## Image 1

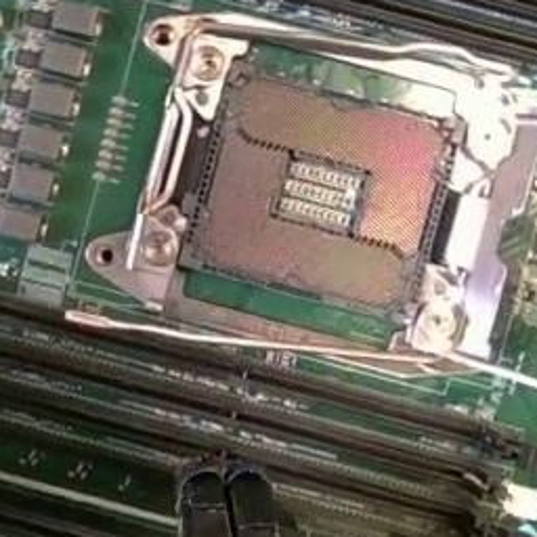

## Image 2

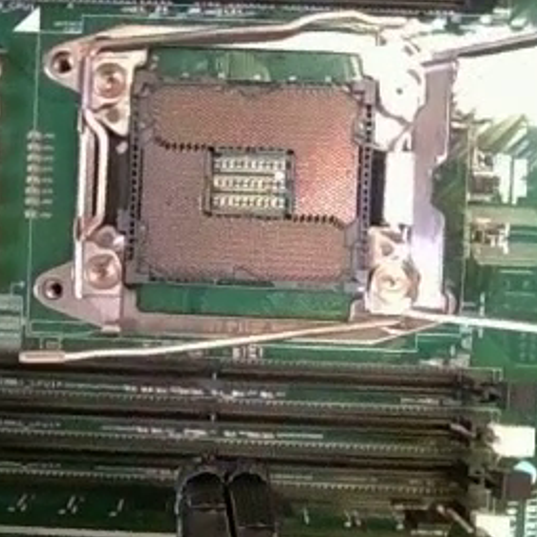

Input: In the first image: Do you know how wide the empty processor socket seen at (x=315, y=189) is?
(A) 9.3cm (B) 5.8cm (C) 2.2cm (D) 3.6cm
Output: (B) 5.8cm
